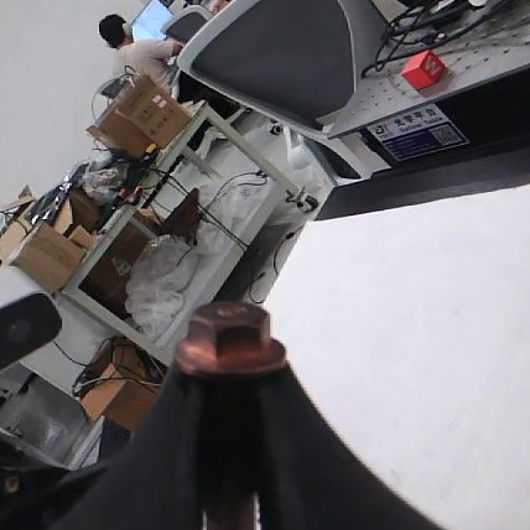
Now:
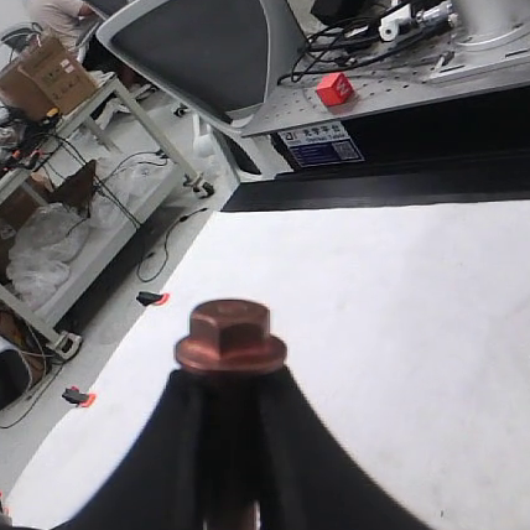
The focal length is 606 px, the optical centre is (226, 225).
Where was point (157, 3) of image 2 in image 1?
[231, 19]
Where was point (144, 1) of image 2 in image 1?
[218, 20]
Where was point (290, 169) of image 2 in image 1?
[387, 165]
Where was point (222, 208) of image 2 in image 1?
[316, 216]
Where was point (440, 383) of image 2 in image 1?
out of view
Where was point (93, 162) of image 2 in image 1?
[195, 191]
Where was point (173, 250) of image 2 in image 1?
[280, 268]
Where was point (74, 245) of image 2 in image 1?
[186, 274]
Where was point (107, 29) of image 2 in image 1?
[186, 55]
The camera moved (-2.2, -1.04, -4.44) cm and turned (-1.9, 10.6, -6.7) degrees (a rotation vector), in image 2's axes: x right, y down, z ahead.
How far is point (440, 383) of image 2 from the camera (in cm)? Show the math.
Match in image 1: out of view, so can't triangulate
Depth by eye ≈ 46.6 cm
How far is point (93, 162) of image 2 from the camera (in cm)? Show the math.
Match in image 1: (195, 191)
Lens distortion: small
With the camera's turn undone = (195, 191) rotated by (1.9, -10.6, 6.7) degrees = (86, 159)
Shift in x = 86 - 93 = -7 px, too small to triangulate
Depth by eye ≈ 262.1 cm
